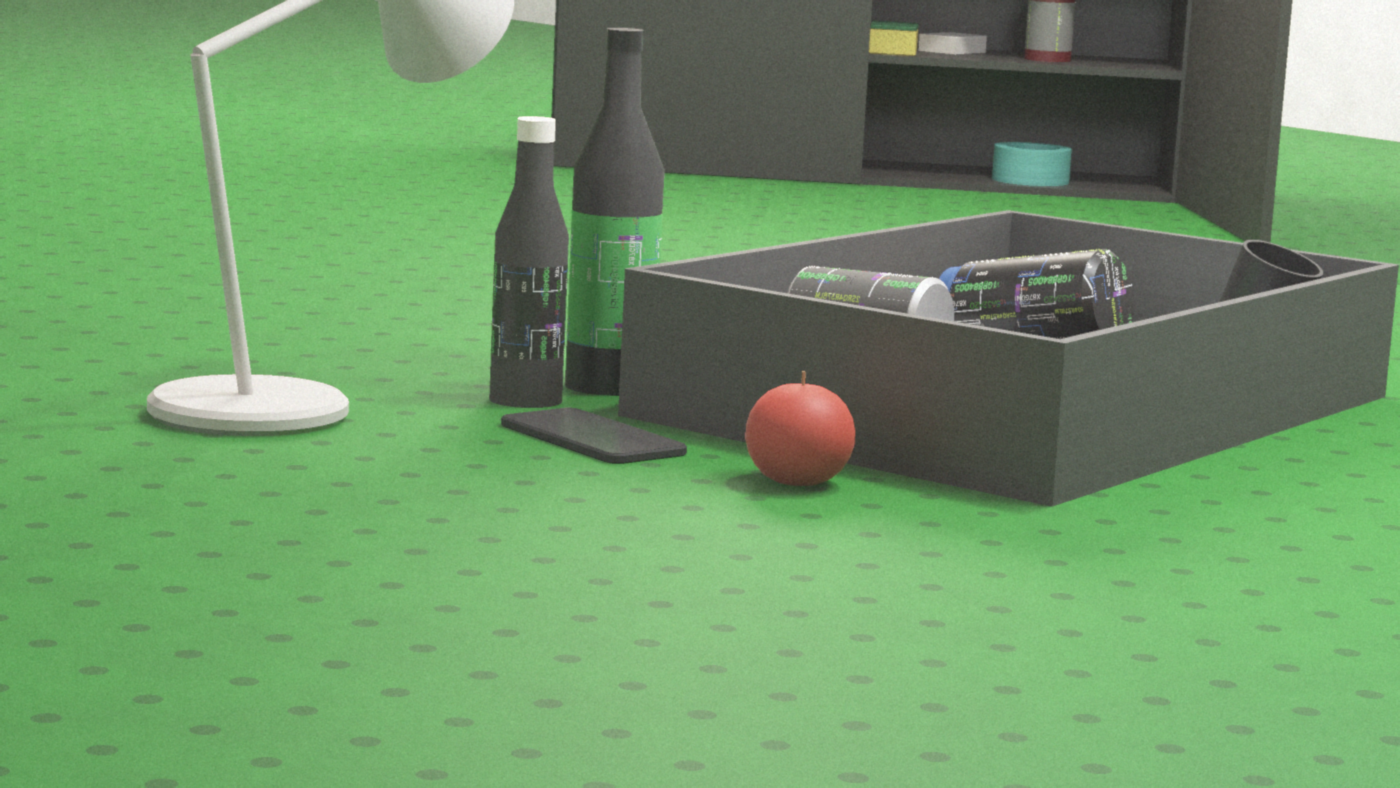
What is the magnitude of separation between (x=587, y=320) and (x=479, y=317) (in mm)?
359

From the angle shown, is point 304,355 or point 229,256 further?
point 304,355

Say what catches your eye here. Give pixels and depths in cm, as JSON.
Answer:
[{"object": "bottle", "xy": [611, 219], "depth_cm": 224.6}, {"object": "phone", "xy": [594, 435], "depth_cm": 208.5}]

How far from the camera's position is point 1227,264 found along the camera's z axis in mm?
2507

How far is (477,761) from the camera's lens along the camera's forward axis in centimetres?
137.0

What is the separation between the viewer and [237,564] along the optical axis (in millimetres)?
1707

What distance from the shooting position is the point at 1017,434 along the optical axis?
1.977 m

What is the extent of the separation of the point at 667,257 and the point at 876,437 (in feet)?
3.338

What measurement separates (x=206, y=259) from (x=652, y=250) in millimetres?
764

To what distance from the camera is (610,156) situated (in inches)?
88.27

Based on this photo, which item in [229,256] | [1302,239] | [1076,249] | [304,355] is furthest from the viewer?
[1302,239]

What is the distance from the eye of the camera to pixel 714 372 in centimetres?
213.5

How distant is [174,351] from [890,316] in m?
0.687

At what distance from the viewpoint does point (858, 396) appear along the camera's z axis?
2.056m

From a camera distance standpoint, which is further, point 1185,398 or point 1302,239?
point 1302,239

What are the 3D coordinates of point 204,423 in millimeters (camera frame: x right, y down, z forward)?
(-373, 22, 2055)

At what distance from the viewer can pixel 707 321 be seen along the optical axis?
2132mm

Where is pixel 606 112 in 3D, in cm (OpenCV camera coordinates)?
(-7.7, -23.2, 225.4)
